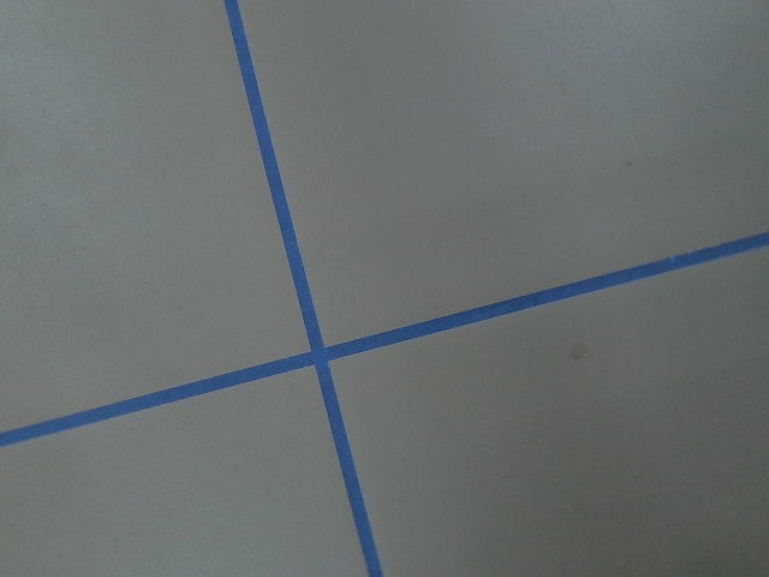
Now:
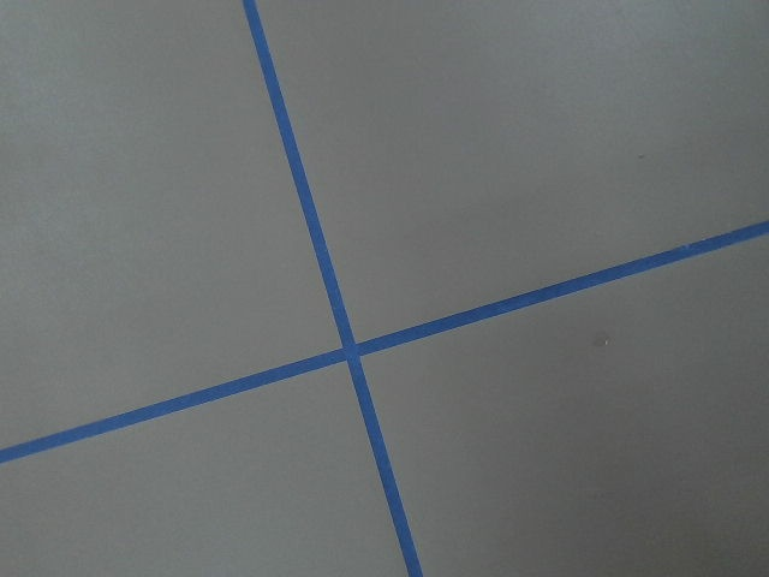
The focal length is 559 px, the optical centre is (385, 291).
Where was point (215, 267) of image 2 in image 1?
[181, 262]
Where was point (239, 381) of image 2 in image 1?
[203, 382]
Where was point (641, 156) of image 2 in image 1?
[628, 163]
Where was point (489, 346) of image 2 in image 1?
[463, 355]
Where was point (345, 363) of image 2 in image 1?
[313, 367]
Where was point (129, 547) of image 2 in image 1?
[84, 548]
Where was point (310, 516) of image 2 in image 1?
[271, 523]
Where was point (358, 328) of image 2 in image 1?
[328, 332]
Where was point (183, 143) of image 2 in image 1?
[151, 131]
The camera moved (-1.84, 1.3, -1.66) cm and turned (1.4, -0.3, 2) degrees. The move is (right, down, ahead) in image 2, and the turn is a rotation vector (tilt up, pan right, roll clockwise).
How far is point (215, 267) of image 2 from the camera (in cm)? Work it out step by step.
Same point in image 1: (181, 262)
Lens distortion: small
Without the rotation = (181, 262) rotated by (-1.4, 0.3, -2) degrees = (184, 283)
Shift in x = 184 - 215 = -31 px
Pixels from centre = 184 - 385 = -201 px
Depth = (focal length * move right - pixels from centre * move ahead) / shift = (559 * (-1.84) - (-201) * (-1.66)) / (-31) = (-1028.56 - 333.66) / (-31) = -1362.22 / (-31) = 43.9 cm
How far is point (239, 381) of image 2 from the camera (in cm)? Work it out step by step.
Same point in image 1: (203, 382)
Lens distortion: small
Without the rotation = (203, 382) rotated by (-1.4, 0.3, -2) degrees = (209, 402)
Shift in x = 209 - 239 = -30 px
Pixels from centre = 209 - 385 = -176 px
Depth = (focal length * move right - pixels from centre * move ahead) / shift = (559 * (-1.84) - (-176) * (-1.66)) / (-30) = (-1028.56 - 292.16) / (-30) = -1320.72 / (-30) = 44.0 cm
